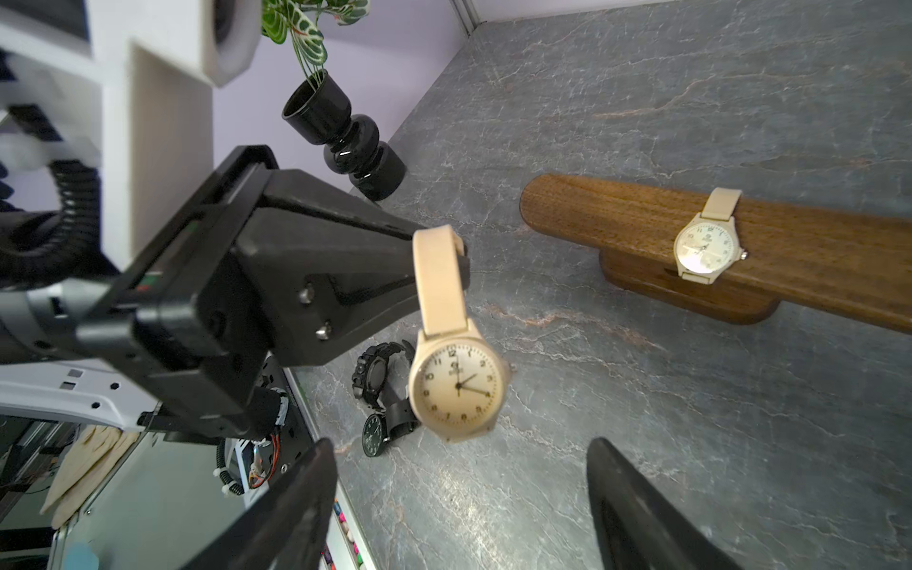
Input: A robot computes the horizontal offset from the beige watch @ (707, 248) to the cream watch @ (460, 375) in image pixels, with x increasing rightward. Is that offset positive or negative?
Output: negative
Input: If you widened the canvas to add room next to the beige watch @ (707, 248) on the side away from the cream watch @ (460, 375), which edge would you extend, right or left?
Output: right
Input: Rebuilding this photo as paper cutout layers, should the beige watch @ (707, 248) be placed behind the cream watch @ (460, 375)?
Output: yes
